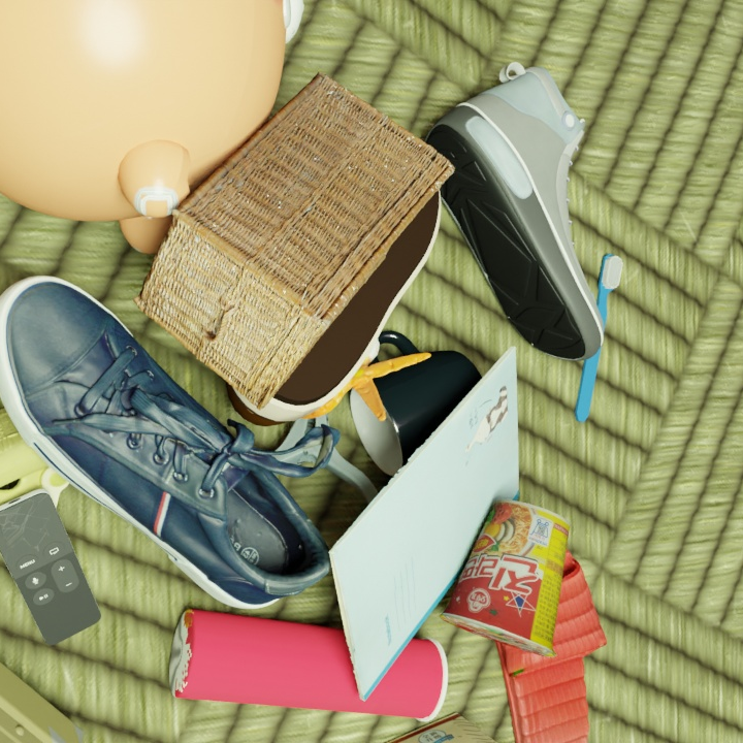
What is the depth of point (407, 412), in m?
0.770
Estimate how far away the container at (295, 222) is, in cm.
62.8
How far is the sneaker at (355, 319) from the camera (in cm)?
77.8
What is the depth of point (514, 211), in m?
0.818
